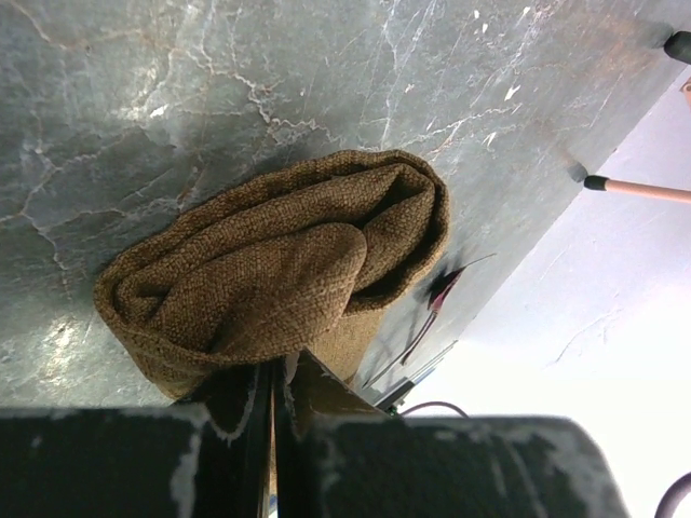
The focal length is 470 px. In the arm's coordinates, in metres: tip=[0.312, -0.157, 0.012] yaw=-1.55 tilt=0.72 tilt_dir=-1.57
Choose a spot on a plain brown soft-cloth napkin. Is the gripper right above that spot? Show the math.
Plain brown soft-cloth napkin: pixel (274, 272)
Going straight down, the gripper lands at: (255, 303)
Offset right in the picture ≈ -0.011 m (as if seen from straight overhead; perspective puts the point's pixel right of the landing spot)
Offset up in the picture ≈ 0.047 m
Picture right, in the arm's axes = (cos(yaw), sin(yaw)) = (cos(-1.55), sin(-1.55)) = (0.021, -1.000)
Picture up, in the arm's axes = (-sin(yaw), cos(yaw)) = (1.000, 0.021)
Move = offset right × picture right + offset up × picture up = -0.011 × (0.021, -1.000) + 0.047 × (1.000, 0.021) = (0.047, 0.012) m
Target = tip + move = (0.312, -0.157) + (0.047, 0.012) = (0.359, -0.145) m
Length of the move = √(0.047² + 0.012²) = 0.049 m
Lined up (within 0.02 m)? 0.049 ≥ 0.02, so no
